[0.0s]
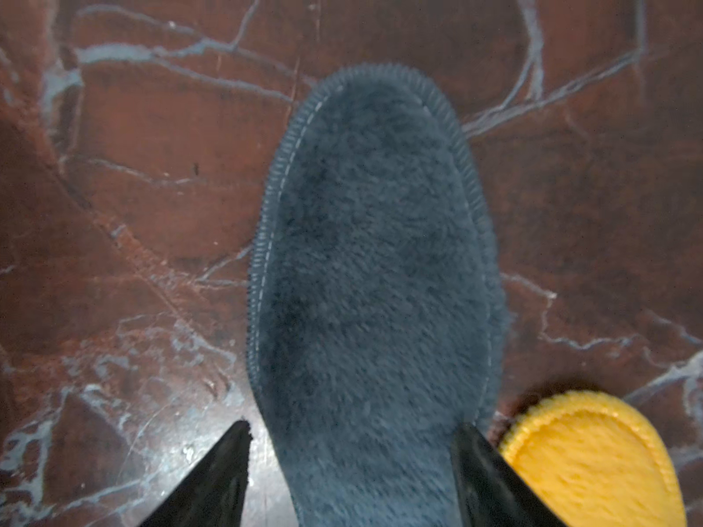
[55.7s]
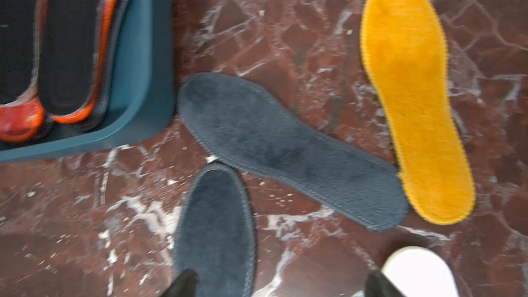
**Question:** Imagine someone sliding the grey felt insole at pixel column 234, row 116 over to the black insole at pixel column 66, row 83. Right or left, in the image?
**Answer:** Left.

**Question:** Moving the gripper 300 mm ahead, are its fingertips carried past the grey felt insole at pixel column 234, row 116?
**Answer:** Yes.

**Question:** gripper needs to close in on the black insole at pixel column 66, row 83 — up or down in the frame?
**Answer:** Up.

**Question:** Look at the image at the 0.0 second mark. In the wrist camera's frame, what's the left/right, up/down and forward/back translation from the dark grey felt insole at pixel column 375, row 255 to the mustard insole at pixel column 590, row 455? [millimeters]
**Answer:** 74 mm to the right, 63 mm down, 7 mm forward.

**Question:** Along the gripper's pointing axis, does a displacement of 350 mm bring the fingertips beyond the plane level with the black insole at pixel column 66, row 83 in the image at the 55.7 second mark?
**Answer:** Yes.

